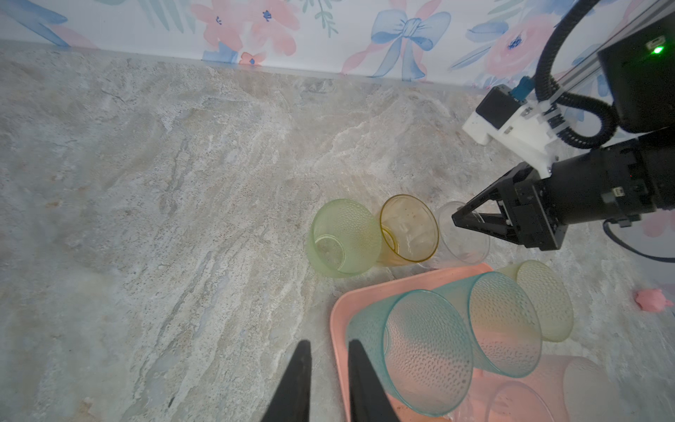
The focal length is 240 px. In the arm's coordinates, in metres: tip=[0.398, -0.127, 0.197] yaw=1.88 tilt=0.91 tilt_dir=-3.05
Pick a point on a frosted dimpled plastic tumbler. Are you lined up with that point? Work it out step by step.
Frosted dimpled plastic tumbler: at (493, 305)
Where the gripper would land if lowered vertically: (285, 337)
Error right in the image: about 0.170 m
Error up in the image: about 0.024 m
Image right, in the arm's axes = (cos(yaw), sin(yaw)) = (cos(1.88), sin(1.88)) = (-0.304, 0.953)
Image up, in the arm's axes = (-sin(yaw), cos(yaw)) = (-0.953, -0.304)
Move = error right * image right + error up * image up = 0.170 * (-0.304, 0.953) + 0.024 * (-0.953, -0.304) = (-0.075, 0.155) m
New position = tip + move = (0.398, -0.127) + (-0.075, 0.155) = (0.323, 0.028) m
Length of the move = sqrt((-0.075)^2 + 0.155^2) = 0.172 m
Lined up (within 0.02 m)? 0.172 >= 0.02, so no
